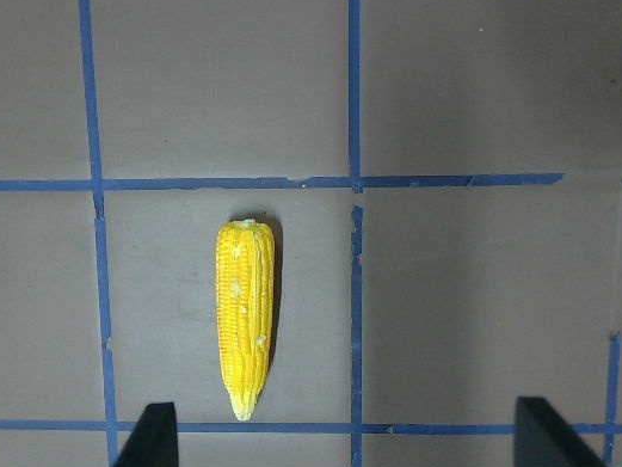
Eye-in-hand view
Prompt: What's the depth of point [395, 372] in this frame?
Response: about 53.6 cm

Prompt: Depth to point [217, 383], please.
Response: about 54.4 cm

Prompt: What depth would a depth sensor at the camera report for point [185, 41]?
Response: about 48.0 cm

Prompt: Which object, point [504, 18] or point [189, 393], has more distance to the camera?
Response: point [189, 393]

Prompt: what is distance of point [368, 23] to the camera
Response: about 47.3 cm

